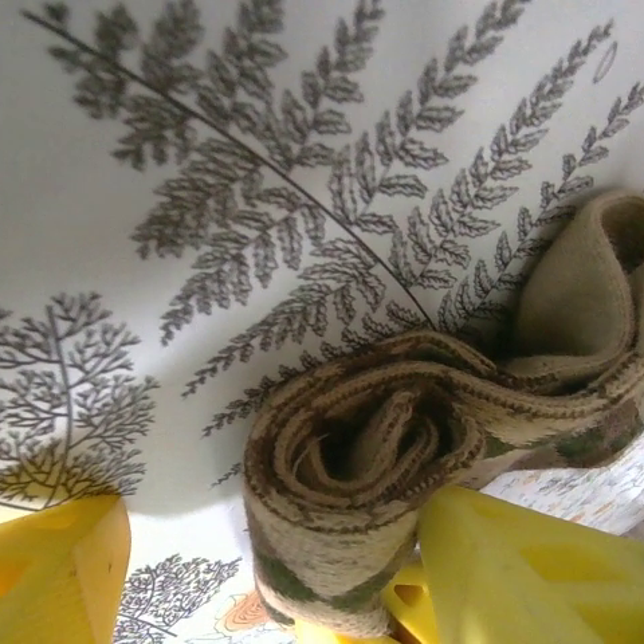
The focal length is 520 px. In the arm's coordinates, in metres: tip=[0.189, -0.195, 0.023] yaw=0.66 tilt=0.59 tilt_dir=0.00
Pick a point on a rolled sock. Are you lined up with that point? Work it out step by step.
Rolled sock: pixel (368, 458)
Where the gripper would land: (274, 514)
Error right in the image ≈ 0.016 m
Error up in the image ≈ 0.011 m
Image right, in the arm's axes = (cos(yaw), sin(yaw)) = (cos(0.66), sin(0.66)) = (0.790, 0.613)
Image up, in the arm's axes = (-sin(yaw), cos(yaw)) = (-0.613, 0.790)
Move = error right · image right + error up · image up = 0.016 · (0.790, 0.613) + 0.011 · (-0.613, 0.790) = (0.006, 0.018) m
Goal = tip + move = (0.189, -0.195) + (0.006, 0.018) = (0.195, -0.177) m
Length of the move = √(0.006² + 0.018²) = 0.019 m
Lined up (within 0.02 m)? 0.019 < 0.02, so yes
